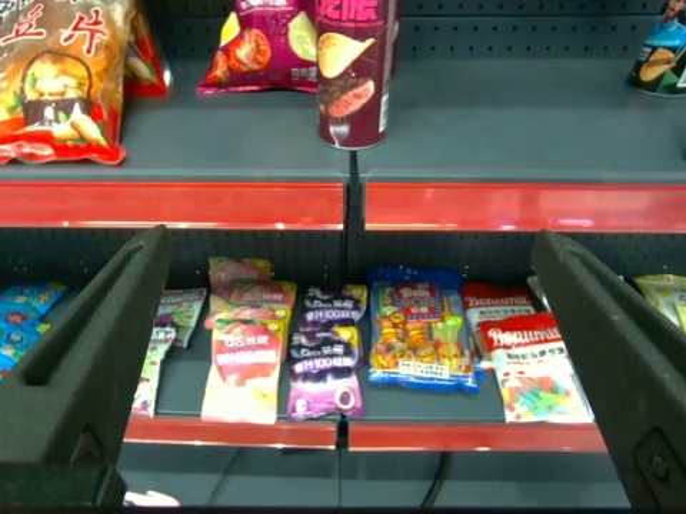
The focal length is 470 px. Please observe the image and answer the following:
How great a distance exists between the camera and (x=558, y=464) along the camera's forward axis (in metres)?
1.000

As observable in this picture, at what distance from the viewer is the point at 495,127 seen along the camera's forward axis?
1.571ft

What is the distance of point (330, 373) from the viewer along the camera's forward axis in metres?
0.716

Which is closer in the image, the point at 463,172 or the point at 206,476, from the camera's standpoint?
the point at 463,172

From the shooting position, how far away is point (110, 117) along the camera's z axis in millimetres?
430

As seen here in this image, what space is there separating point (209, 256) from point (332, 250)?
23.1 cm

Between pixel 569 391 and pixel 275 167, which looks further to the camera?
pixel 569 391

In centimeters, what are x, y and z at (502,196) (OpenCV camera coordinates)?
(13.3, -5.1, 39.9)

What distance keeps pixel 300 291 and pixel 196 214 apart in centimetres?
46.5

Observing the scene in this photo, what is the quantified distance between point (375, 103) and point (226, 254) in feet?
1.726

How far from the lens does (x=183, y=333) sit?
2.517 ft

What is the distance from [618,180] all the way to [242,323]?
556 mm

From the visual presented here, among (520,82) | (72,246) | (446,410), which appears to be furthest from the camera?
(72,246)

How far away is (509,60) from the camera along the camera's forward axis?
24.72 inches

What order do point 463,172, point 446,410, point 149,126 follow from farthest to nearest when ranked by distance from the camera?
1. point 446,410
2. point 149,126
3. point 463,172

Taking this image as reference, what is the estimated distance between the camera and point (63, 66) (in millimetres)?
413

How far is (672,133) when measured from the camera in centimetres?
46.8

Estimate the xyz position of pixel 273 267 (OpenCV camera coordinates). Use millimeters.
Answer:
(-130, 20, 878)

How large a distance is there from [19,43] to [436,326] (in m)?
0.650

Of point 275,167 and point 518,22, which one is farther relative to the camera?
point 518,22

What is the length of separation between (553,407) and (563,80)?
0.452 m

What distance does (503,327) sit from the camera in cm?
76.3

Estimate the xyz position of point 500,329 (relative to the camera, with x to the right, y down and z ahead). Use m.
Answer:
(0.253, 0.116, 0.763)
